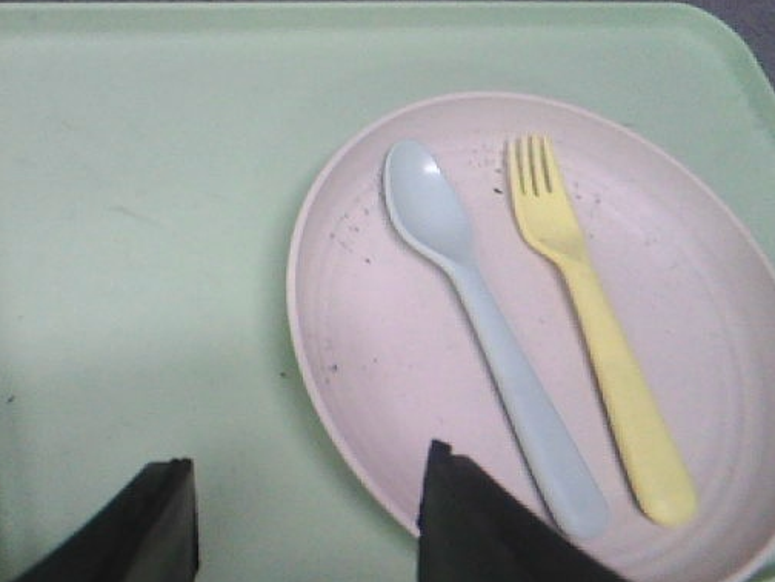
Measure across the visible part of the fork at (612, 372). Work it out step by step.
Real size ~ 15.8 cm
Edge pixels: (516, 141), (676, 524)
Apparent size = sqrt((676 - 516)**2 + (524 - 141)**2) = 415 px
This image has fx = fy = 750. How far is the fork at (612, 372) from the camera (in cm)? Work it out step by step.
Depth = focal length * real size / apparent size = 750 * 15.8 / 415 = 28.6 cm
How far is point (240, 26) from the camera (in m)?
0.31
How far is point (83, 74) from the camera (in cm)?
28.6
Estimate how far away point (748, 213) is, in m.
0.35
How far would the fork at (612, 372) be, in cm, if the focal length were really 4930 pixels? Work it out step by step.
Depth = focal length * real size / apparent size = 4930 * 15.8 / 415 = 187.7 cm
